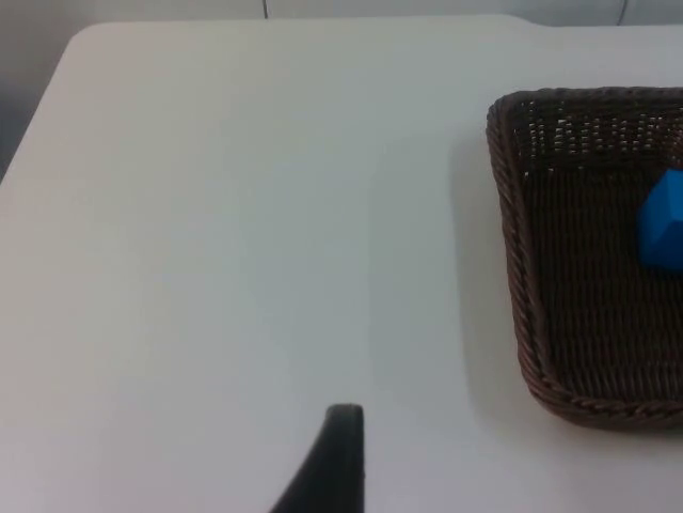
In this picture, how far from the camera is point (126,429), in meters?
about 0.427 meters
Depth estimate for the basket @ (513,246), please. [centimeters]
about 43.1 centimeters
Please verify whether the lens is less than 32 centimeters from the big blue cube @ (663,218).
no
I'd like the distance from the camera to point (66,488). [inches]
about 15.9 inches
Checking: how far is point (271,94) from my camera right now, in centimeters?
about 65.2 centimeters
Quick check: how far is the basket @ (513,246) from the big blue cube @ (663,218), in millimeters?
about 115 millimeters
